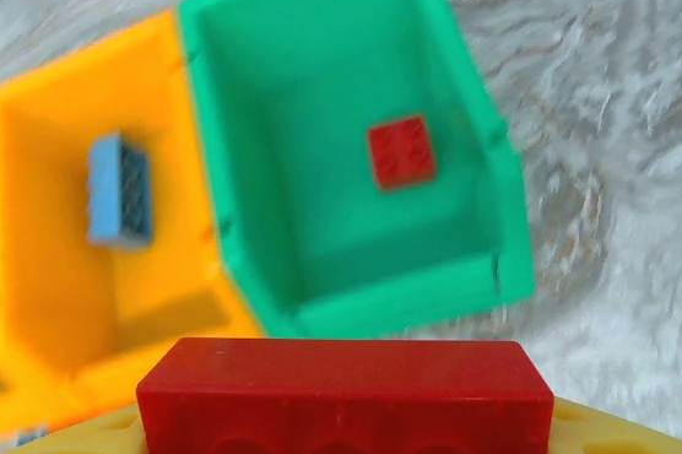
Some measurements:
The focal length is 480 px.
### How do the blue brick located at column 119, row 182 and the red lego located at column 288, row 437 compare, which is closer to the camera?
It looks like the red lego is nearer.

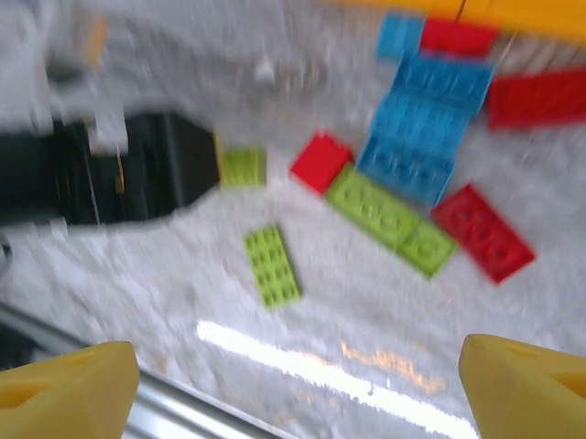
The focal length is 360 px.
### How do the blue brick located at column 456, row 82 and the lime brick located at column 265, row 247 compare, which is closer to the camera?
It looks like the blue brick is nearer.

